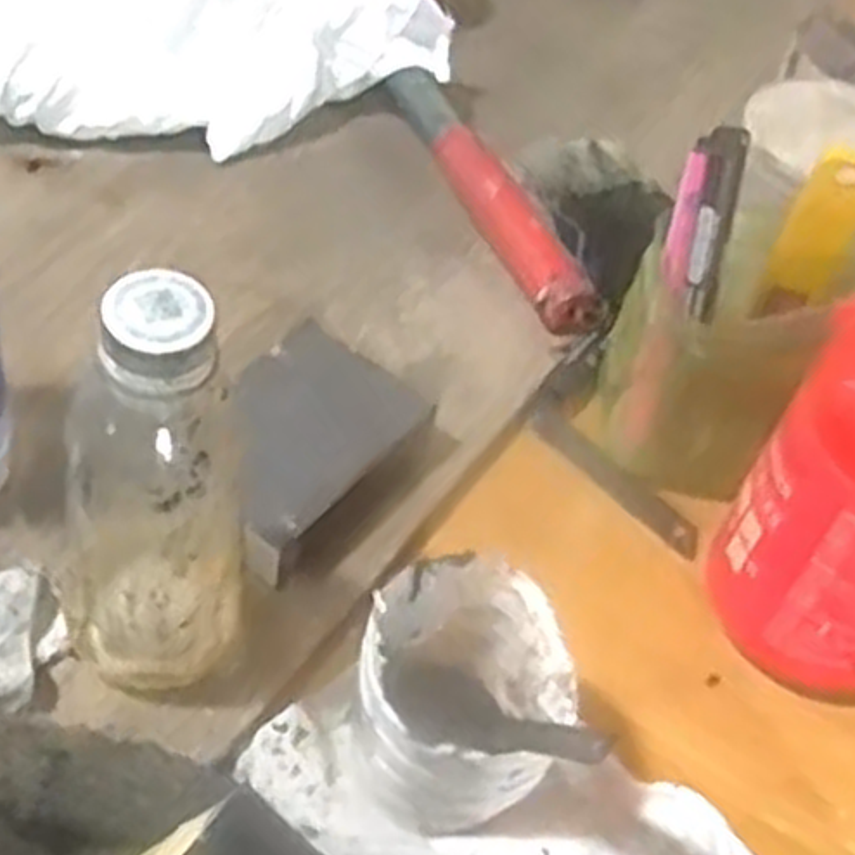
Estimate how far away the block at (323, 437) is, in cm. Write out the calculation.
Opposite edges: (416, 389), (250, 570)
True size ≈ 9.6 cm
Size in the image = √((416 - 250)² + (570 - 389)²) = 246 px
Focal length ≈ 1250 px
Distance from the camera = focal length × true size / size in the image = 1250 × 9.6 / 246 = 48.8 cm
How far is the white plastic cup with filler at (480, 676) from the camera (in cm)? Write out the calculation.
Opposite edges: (468, 552), (468, 829)
True size ≈ 9.2 cm
Size in the image = 829 - 552 = 277 px
Distance from the camera = focal length × true size / size in the image = 1250 × 9.2 / 277 = 41.5 cm
